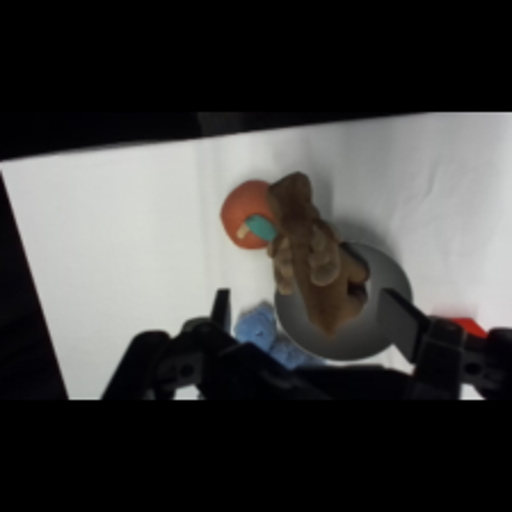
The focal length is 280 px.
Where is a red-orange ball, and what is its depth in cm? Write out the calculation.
Position in the image: (243, 209)
Edge pixels: (248, 181), (248, 248)
Size in pixels = 248 − 181 = 67 px
Physical size ≈ 8.7 cm
Depth = focal length × physical size / size in pixels = 280 × 8.7 / 67 = 36.4 cm
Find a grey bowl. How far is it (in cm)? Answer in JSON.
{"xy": [389, 275], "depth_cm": 36.5}
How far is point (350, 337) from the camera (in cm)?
40.7
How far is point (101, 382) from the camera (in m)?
0.58
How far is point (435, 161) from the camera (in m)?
0.35
